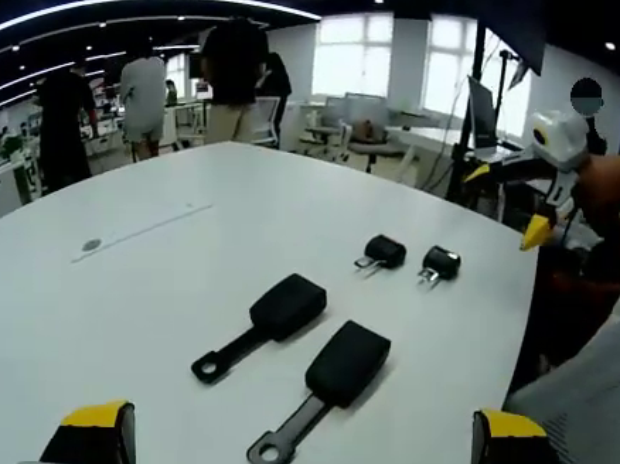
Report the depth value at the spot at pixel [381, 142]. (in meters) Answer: 3.121 m
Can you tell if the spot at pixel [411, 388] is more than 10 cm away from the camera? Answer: yes
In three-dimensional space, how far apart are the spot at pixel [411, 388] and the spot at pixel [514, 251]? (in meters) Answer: 0.421 m
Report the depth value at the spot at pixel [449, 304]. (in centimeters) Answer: 33.8 cm
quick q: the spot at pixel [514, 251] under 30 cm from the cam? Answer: no
